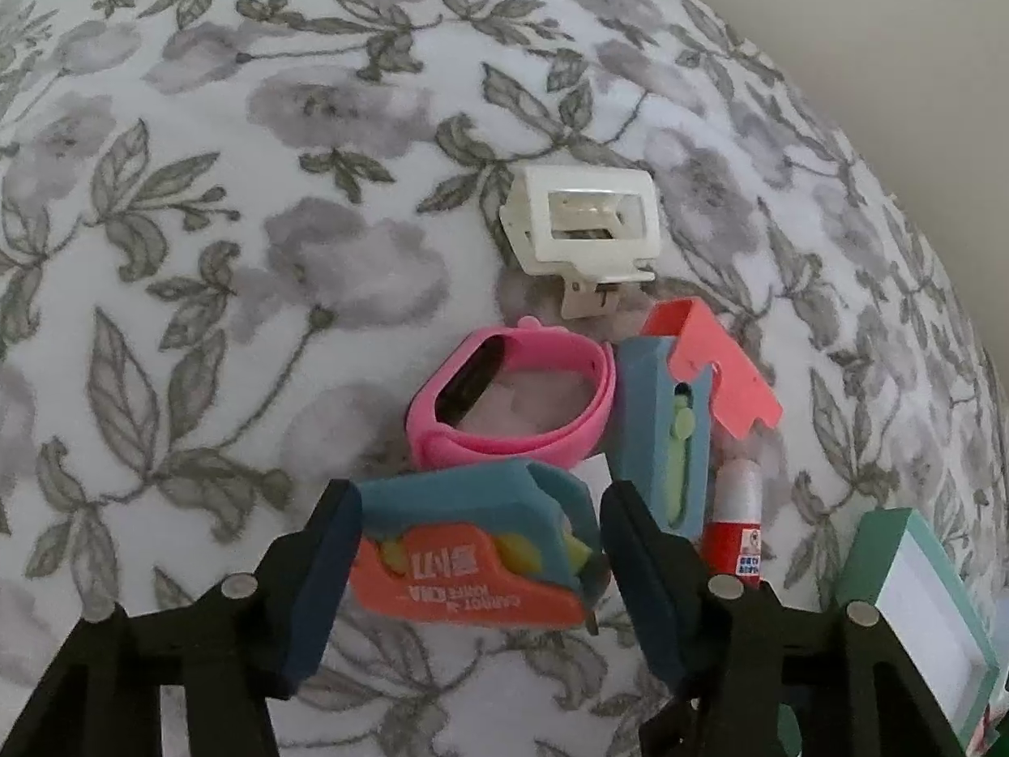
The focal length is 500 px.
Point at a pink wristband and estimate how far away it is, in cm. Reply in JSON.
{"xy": [530, 346], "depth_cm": 15.9}
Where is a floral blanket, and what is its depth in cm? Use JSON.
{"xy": [170, 186], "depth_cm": 15.6}
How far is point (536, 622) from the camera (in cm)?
9.8
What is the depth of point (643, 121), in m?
0.213
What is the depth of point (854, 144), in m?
0.280
